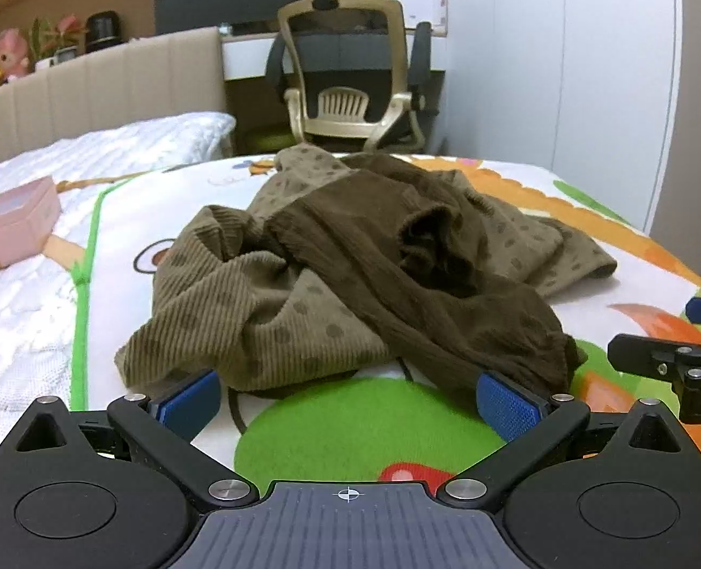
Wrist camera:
Operator: From the camera, how far is the surface at (238, 543)? Roughly is fine.
Robot: 5 centimetres
Operator: Out of the surface at (320, 478) and the surface at (443, 119), which one is the farther away?
Robot: the surface at (443, 119)
Operator: Distance of the surface at (16, 154) from the lens? Roughly is fine.
Robot: 120 centimetres
Operator: In this picture, how far from the camera is the surface at (576, 464)? Roughly is fine.
Robot: 6 centimetres
Operator: Can you tell if the surface at (197, 302) is more than 40 centimetres away from the camera? True or false?
Robot: false
Operator: Say the depth of the surface at (267, 48). Roughly is fine.
Robot: 132 centimetres
Operator: What is the direct line distance between the surface at (576, 464) and the surface at (238, 543)? Roughly is fine.
Robot: 6 centimetres
